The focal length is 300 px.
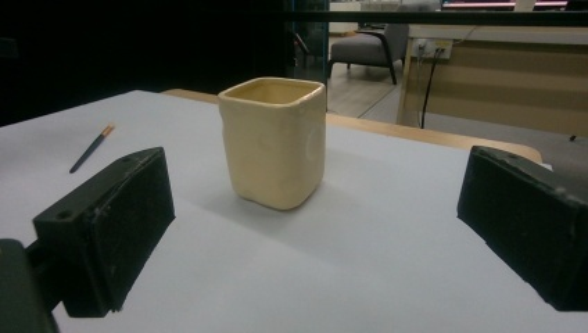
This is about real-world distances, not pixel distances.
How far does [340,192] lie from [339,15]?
3.451ft

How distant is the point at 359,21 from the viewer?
1147 mm

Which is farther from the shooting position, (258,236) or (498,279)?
(258,236)

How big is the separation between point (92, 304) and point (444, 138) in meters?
0.518

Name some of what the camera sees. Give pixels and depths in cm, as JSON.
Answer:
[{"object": "cup", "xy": [275, 142], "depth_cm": 25.7}]

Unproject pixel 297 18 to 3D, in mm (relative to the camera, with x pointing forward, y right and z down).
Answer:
(1260, 17, -619)

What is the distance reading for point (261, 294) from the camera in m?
0.217

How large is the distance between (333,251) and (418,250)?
0.228 feet

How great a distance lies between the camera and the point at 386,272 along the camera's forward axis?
0.230 meters

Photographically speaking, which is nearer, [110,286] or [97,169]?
[110,286]

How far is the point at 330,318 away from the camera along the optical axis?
19.9 centimetres

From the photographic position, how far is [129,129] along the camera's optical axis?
1.653ft

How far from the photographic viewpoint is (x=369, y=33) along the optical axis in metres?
3.281

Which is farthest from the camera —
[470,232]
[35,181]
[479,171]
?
[35,181]

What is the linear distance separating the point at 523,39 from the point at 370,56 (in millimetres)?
2190

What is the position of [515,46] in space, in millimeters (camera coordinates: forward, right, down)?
(1245, 923, -499)

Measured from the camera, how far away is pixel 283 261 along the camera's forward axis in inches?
9.61

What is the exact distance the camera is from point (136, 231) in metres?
0.073
